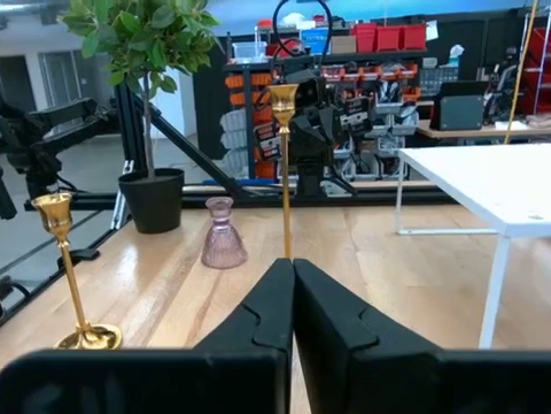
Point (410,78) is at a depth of 2.26 metres.
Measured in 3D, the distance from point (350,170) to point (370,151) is 0.17 metres.
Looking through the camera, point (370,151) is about 2.39 metres away.
